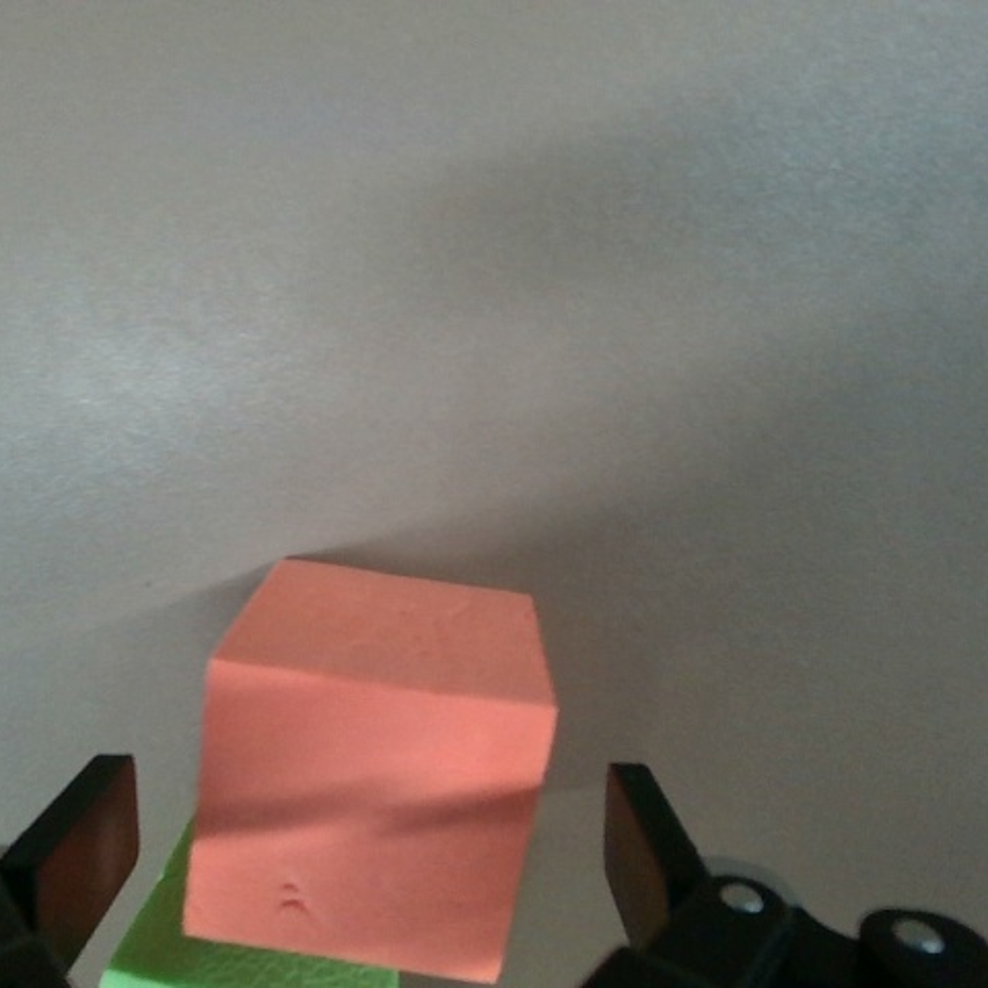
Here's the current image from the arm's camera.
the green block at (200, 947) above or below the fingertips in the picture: below
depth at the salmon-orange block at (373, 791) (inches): 6
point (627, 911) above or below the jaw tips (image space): below
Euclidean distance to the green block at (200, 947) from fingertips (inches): 2
